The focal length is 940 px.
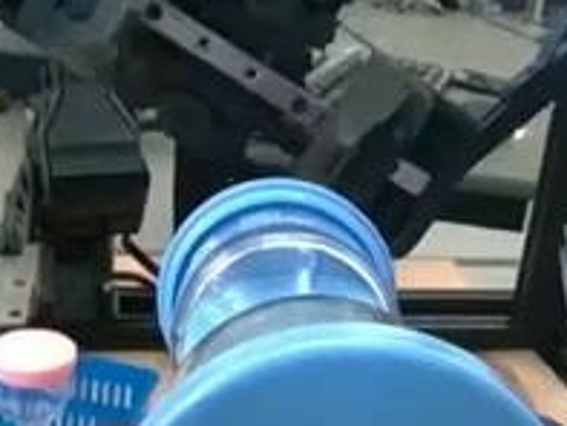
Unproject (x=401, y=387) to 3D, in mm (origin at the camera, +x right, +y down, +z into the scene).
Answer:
(10, 15, 81)

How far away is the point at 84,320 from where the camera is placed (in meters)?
0.667

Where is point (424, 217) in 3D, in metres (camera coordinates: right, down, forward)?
(0.053, 0.002, 0.359)

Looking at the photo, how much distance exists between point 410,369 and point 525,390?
2.079 ft

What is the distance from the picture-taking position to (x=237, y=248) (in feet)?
0.455

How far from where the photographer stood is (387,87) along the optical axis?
318 mm

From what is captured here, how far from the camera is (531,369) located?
28.02 inches

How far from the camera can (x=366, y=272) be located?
5.23 inches

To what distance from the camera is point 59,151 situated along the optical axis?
61.3 centimetres

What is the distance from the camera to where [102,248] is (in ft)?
2.186

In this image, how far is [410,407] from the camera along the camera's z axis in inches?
3.20

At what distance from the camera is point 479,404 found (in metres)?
0.082

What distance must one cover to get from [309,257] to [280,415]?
5.1 centimetres

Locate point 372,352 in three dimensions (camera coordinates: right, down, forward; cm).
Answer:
(0.8, 1.2, 8.1)
